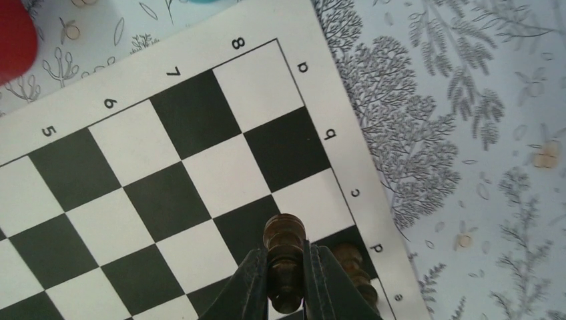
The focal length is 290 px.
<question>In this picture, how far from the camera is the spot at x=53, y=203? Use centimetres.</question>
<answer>15.9 cm</answer>
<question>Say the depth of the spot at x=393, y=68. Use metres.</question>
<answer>0.151 m</answer>
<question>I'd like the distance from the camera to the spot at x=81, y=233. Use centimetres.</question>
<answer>16.3 cm</answer>
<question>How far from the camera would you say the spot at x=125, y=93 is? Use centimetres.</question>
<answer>14.9 cm</answer>
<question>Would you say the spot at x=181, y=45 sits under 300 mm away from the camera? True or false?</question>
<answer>True</answer>
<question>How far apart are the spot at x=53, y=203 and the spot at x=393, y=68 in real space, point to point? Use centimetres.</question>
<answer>20.1 cm</answer>
